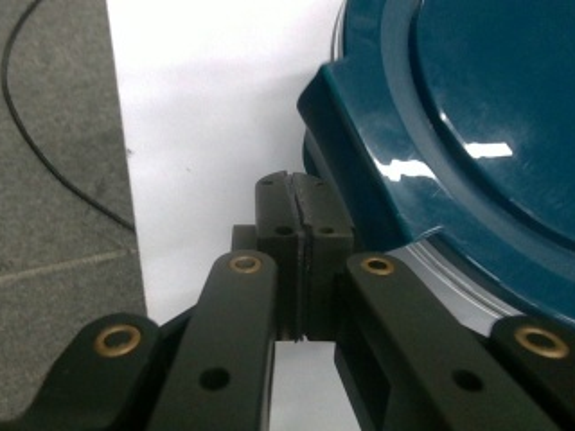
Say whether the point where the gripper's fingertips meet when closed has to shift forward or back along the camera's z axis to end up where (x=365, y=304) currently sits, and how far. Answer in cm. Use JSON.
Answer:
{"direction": "back", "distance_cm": 3.8}

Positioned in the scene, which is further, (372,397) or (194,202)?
(194,202)

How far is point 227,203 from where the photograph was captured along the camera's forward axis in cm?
15.7

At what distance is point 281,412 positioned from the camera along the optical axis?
0.141m

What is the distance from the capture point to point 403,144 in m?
0.094

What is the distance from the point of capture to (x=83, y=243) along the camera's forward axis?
0.813m

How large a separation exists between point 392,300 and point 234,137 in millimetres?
116

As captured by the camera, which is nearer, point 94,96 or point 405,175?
point 405,175

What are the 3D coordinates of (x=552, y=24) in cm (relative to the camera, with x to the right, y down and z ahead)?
(7.0, -5.1, 10.7)

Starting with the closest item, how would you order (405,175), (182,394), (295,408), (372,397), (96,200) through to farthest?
(182,394)
(372,397)
(405,175)
(295,408)
(96,200)

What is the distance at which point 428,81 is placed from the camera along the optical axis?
0.098 m

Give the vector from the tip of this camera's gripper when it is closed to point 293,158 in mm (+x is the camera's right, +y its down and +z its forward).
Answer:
(5, -20, 62)

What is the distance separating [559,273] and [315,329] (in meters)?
0.058

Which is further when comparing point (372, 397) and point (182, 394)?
point (372, 397)

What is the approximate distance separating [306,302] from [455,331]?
0.112 feet

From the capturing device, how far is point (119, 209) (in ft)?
2.778

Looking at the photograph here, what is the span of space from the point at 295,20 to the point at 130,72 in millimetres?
84

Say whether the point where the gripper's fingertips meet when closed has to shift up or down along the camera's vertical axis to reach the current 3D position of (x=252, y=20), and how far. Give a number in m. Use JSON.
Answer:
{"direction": "up", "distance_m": 0.089}

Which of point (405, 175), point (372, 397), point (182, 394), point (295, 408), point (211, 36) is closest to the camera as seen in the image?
point (182, 394)

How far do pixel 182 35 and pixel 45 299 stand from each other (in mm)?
788

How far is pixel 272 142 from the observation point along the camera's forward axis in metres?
0.170

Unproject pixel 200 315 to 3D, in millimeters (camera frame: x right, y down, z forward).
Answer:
(-14, 16, 64)

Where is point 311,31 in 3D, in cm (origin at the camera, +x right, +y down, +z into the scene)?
(1.2, -9.1, 19.2)

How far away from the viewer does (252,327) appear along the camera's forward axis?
0.061 m

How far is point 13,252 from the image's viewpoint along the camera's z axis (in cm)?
78.1

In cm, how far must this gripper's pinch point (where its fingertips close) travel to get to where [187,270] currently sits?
5.9
